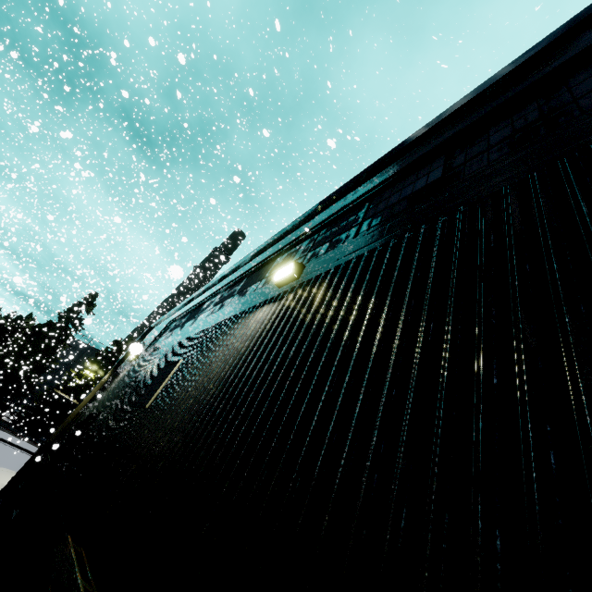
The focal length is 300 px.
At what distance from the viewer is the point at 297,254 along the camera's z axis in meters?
5.71

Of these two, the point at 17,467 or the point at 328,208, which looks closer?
the point at 328,208

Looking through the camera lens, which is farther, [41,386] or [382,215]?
[41,386]

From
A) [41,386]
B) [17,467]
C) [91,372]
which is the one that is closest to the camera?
[17,467]

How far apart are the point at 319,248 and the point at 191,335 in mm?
3684

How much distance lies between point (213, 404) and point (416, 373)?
93.6 inches

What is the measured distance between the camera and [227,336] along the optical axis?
15.4 ft

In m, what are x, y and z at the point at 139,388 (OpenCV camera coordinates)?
(-3.60, 2.11, 6.80)

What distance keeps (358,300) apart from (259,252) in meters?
5.48

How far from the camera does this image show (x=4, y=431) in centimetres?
2805

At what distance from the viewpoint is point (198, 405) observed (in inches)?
139

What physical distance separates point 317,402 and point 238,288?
229 inches

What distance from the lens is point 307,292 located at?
356cm

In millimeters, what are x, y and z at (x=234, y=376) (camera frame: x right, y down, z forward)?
(-697, 917, 3354)

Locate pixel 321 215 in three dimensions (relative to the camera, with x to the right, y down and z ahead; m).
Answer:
(0.51, -1.59, 5.88)

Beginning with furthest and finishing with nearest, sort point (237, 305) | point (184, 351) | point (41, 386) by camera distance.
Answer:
1. point (41, 386)
2. point (184, 351)
3. point (237, 305)

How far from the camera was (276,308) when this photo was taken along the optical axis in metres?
3.97

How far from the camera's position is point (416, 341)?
178 centimetres

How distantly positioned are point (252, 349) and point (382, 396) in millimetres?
2122

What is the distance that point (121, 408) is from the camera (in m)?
6.60

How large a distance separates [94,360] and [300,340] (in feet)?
165

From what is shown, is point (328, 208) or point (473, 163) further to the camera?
point (328, 208)

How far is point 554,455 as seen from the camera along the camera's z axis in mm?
990
